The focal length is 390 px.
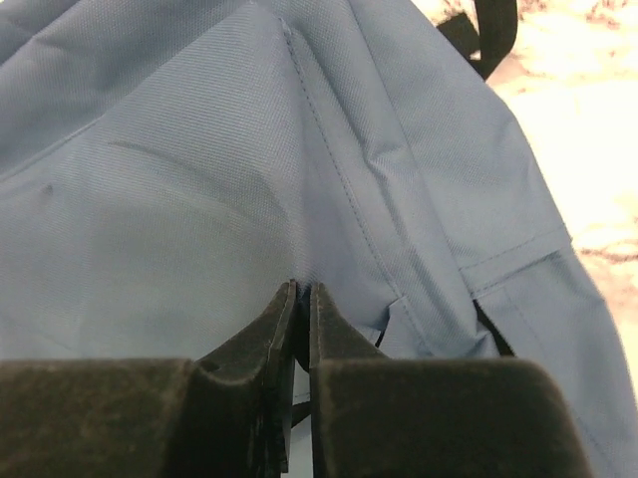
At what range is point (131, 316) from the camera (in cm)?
17.9

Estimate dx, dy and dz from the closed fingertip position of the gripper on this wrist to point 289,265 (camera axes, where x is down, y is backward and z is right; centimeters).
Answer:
(-1.0, -0.2, -0.7)

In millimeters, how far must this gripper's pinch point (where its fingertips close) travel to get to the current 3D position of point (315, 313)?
40

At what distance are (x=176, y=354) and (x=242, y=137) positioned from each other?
103mm

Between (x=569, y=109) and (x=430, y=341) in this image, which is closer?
(x=430, y=341)

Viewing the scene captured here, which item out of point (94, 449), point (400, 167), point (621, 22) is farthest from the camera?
point (621, 22)

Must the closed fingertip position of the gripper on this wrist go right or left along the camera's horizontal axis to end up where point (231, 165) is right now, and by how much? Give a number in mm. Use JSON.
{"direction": "left", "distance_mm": 28}

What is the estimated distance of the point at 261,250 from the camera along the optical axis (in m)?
0.156

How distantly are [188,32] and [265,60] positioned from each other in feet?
0.144

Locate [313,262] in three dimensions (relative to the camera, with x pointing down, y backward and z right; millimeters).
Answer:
(8, -150, -3)

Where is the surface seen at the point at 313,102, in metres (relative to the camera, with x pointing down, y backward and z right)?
(-0.060, -0.168, -0.004)

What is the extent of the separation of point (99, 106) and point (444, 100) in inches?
6.19

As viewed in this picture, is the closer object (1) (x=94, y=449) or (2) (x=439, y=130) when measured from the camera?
(1) (x=94, y=449)

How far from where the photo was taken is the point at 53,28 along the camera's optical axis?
0.168 meters

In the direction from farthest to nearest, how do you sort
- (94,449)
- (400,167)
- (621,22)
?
(621,22)
(400,167)
(94,449)

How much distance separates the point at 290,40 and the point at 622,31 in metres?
0.186

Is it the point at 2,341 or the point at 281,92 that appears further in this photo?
the point at 2,341

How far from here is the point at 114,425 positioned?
3.1cm

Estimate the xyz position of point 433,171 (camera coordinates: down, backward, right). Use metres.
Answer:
(-0.032, -0.179, 0.051)

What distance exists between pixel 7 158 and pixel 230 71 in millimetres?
127

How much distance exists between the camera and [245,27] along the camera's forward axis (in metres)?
0.149

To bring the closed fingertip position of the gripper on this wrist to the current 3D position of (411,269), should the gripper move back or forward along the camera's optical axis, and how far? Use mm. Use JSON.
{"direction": "forward", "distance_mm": 26}

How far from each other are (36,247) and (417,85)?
0.192 meters

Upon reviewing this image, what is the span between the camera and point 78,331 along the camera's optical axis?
18.5 cm

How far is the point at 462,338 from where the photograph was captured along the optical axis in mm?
176

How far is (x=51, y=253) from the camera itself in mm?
181

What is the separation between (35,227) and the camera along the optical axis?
182 millimetres
